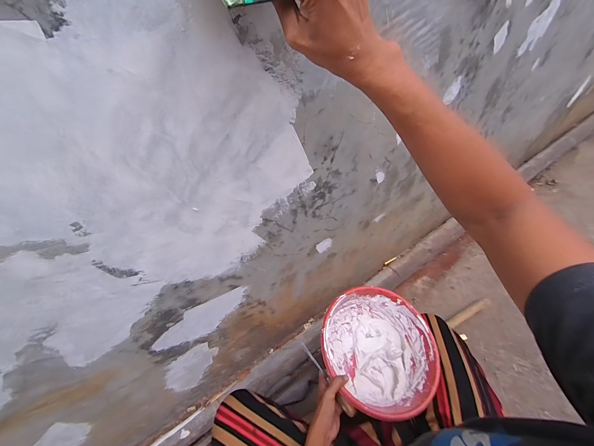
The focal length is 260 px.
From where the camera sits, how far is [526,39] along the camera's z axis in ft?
2.092

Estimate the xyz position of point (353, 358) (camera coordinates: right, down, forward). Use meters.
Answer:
(0.137, 0.328, 0.634)

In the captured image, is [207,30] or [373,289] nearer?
[207,30]

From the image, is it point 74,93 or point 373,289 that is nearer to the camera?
point 74,93

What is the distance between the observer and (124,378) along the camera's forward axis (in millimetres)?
485

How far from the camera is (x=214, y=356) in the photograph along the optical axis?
63.0cm

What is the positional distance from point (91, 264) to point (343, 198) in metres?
0.437

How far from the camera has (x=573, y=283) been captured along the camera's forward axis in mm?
206

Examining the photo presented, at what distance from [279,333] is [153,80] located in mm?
697

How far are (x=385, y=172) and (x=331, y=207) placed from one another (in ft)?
0.514

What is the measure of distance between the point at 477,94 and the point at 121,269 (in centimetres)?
83.4

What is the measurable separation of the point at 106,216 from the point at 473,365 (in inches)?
30.11

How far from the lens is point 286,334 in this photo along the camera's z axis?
808mm

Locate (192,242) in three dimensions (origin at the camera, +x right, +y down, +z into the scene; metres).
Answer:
(-0.155, 0.028, 0.387)

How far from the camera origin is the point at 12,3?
6.99 inches

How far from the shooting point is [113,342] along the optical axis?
41.0 centimetres

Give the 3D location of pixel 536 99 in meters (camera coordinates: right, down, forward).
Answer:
(0.834, -0.431, 0.913)

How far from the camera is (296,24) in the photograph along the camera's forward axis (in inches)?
8.69

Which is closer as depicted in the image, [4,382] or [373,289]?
[4,382]

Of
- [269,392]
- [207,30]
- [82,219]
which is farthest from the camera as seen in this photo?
[269,392]

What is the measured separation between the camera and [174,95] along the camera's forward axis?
0.267 metres

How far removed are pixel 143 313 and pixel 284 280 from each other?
0.981 ft

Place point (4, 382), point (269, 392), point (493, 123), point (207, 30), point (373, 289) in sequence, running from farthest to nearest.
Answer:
1. point (493, 123)
2. point (269, 392)
3. point (373, 289)
4. point (4, 382)
5. point (207, 30)
